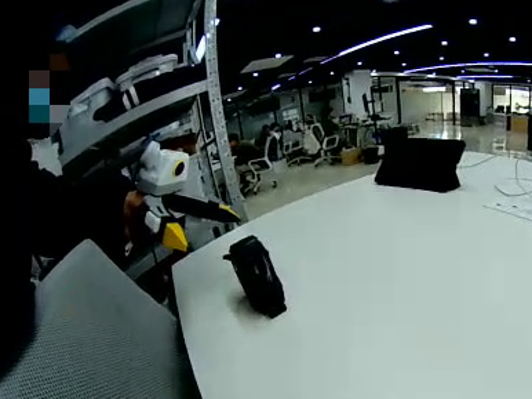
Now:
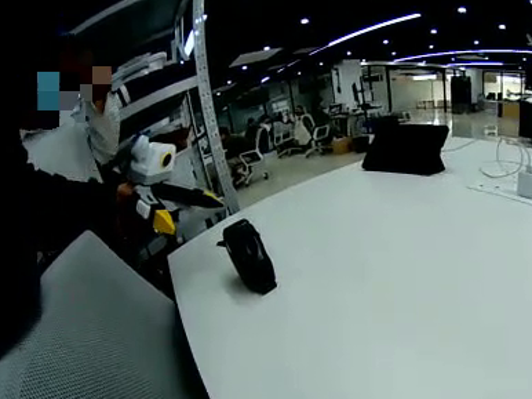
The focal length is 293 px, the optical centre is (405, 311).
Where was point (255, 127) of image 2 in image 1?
[265, 135]
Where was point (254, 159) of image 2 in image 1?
[263, 167]
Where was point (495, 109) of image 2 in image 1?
[504, 122]
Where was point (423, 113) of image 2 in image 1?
[432, 126]
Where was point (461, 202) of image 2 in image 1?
[477, 221]
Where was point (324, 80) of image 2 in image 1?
[334, 90]
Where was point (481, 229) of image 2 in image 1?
[499, 252]
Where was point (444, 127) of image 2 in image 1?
[459, 142]
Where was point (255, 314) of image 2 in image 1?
[263, 335]
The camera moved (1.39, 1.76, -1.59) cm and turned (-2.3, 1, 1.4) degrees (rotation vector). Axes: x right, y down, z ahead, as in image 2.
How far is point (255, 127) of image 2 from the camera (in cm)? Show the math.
Match in image 1: (265, 135)
Lens distortion: too large to triangulate
Estimated depth ≈ 392.9 cm
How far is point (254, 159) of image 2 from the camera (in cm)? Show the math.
Match in image 1: (263, 167)
Lens distortion: too large to triangulate
Estimated depth ≈ 347.4 cm
